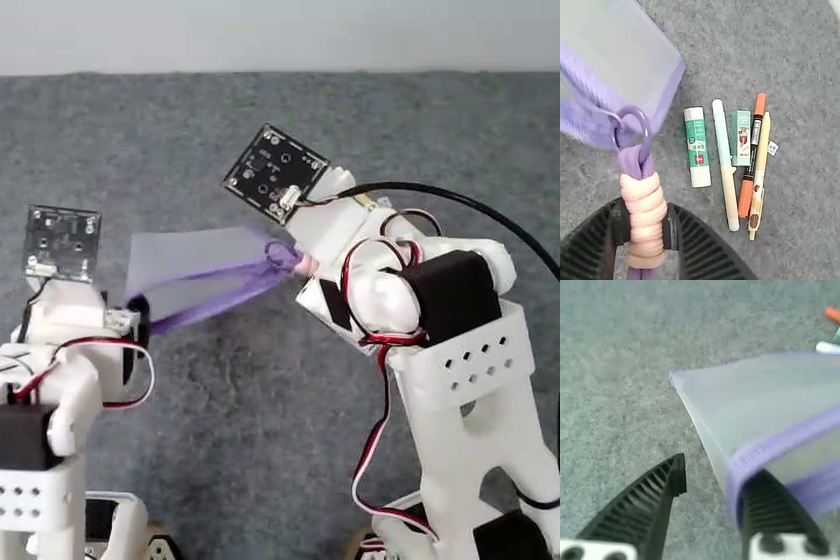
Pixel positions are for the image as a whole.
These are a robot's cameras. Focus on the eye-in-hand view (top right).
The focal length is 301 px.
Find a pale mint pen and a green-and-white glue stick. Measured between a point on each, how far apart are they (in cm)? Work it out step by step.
Pale mint pen: at (725, 165), depth ≈ 32.2 cm
Green-and-white glue stick: at (697, 147), depth ≈ 30.5 cm
Difference across the image ≈ 3.7 cm
Depth difference = 32.2 − 30.5 = 1.7 cm
Distance = √(difference across the image² + depth difference²) = √(3.7² + 1.7²) = 4.1 cm
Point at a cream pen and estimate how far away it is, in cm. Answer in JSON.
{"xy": [758, 177], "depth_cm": 33.5}
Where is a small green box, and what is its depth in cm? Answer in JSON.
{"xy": [740, 137], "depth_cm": 32.2}
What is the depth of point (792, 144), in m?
0.36
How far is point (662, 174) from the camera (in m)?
0.31
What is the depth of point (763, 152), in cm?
33.7
